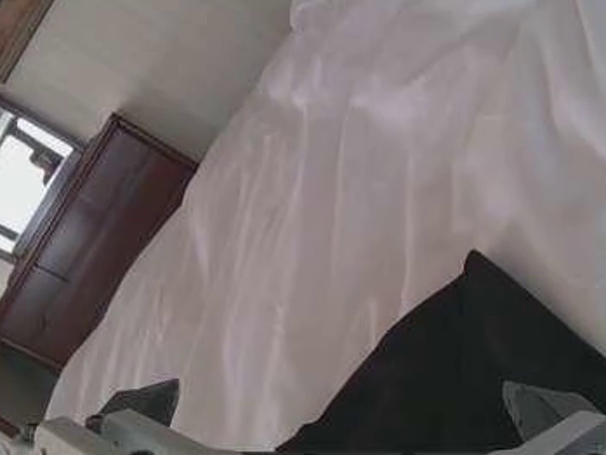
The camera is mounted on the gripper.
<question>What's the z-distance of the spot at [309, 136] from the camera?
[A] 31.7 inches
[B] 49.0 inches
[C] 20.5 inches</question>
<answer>[A] 31.7 inches</answer>
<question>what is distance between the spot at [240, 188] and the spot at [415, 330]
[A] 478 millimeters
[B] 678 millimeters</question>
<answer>[B] 678 millimeters</answer>
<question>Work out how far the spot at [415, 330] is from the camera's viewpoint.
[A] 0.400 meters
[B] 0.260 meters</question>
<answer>[A] 0.400 meters</answer>
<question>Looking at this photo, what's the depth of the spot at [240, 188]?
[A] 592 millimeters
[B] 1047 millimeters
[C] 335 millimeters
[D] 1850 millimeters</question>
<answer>[B] 1047 millimeters</answer>
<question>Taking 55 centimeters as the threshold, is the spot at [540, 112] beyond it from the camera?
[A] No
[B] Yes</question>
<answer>[A] No</answer>
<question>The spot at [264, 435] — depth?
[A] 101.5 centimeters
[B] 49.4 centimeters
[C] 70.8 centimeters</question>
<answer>[B] 49.4 centimeters</answer>
